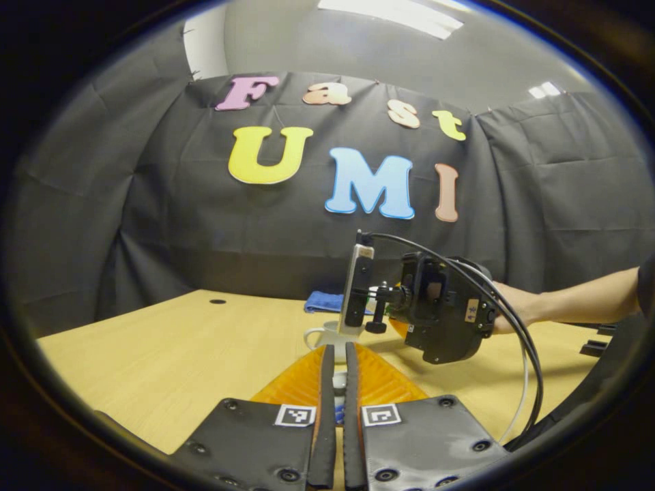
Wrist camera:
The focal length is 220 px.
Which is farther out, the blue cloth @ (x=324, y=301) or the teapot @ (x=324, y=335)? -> The blue cloth is the more distant one.
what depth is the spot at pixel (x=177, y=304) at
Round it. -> It's about 58 centimeters away.
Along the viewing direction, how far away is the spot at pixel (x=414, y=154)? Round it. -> About 92 centimeters.
